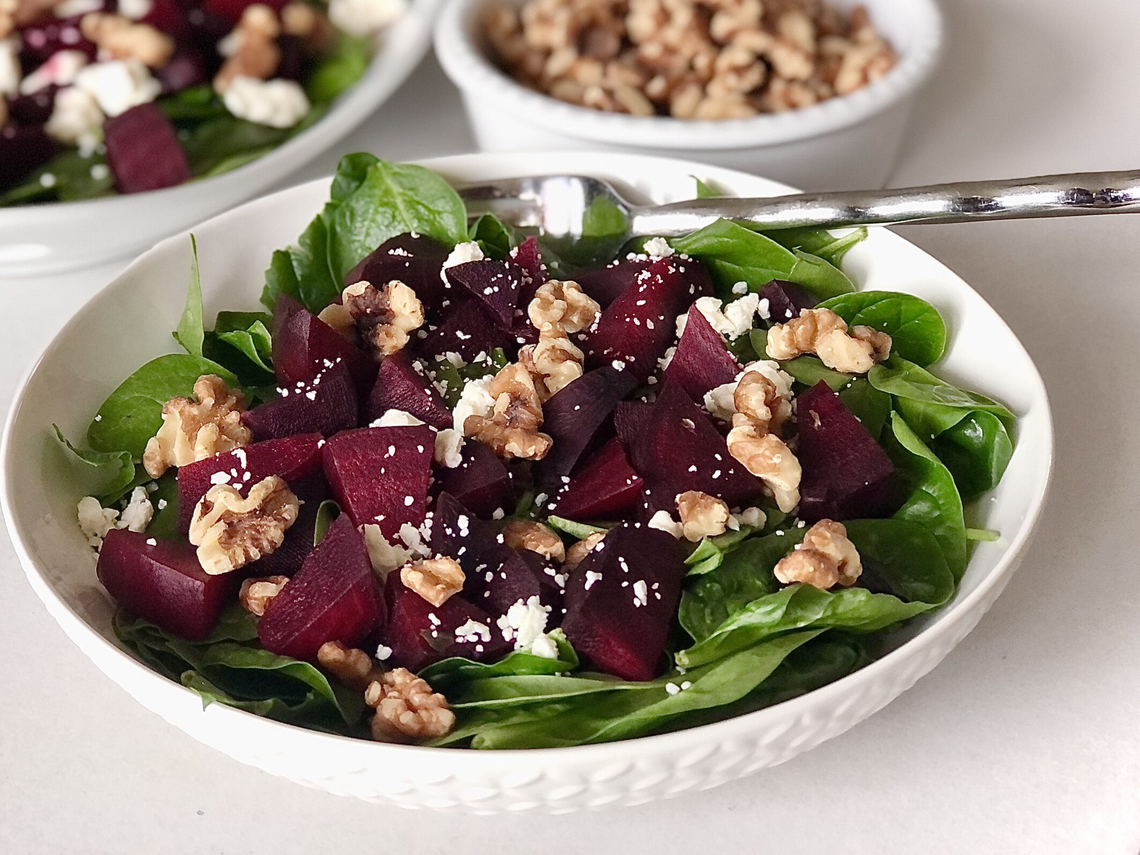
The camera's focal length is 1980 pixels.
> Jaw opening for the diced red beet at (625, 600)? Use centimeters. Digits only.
2.7
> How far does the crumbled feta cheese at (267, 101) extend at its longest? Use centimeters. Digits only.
2.3
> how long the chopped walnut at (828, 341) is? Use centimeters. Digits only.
2.5
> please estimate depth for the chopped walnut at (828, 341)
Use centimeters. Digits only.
39.2
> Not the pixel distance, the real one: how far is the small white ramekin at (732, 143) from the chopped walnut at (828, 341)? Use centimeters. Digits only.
9.7
